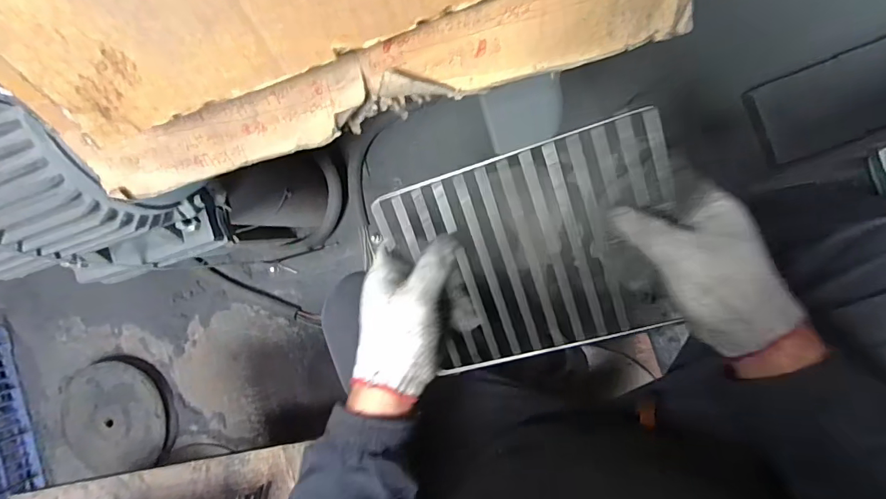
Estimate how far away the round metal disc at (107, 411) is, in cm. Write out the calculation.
Edge pixels: (109, 360), (109, 474)
Actual span: about 28.3 cm
Span in the image = 474 - 360 = 114 px
Focal length: about 450 px
Depth = focal length * actual span / span in the image = 450 * 28.3 / 114 = 111.7 cm
